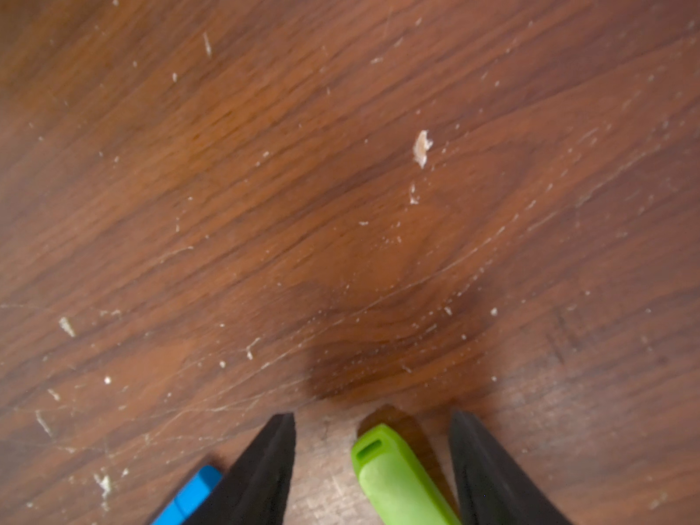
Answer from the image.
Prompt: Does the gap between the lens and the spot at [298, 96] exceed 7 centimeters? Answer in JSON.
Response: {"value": true}

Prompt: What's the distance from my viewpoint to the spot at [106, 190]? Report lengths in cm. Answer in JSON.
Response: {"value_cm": 12.3}

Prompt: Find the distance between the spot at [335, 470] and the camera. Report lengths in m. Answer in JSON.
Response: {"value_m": 0.105}

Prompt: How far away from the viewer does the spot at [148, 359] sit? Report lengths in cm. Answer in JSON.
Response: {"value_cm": 12.2}

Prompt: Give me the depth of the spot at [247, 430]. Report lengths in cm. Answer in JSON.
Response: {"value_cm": 11.3}

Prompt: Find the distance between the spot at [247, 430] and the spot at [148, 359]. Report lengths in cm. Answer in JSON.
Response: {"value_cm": 5.0}

